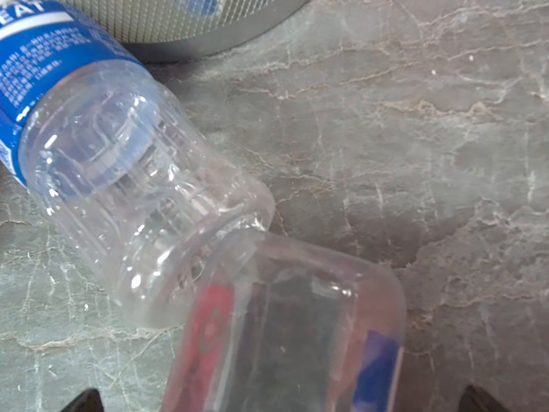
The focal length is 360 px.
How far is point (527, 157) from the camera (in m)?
0.157
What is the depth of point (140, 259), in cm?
10.3
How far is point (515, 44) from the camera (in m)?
0.170
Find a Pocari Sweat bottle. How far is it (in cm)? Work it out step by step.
Location: (90, 131)
Edges: (32, 195), (151, 77)
Size in the image = √((151 - 32)² + (195 - 77)²) = 168 px
True size ≈ 5.6 cm
Distance = focal length × true size / size in the image = 360 × 5.6 / 168 = 12.0 cm
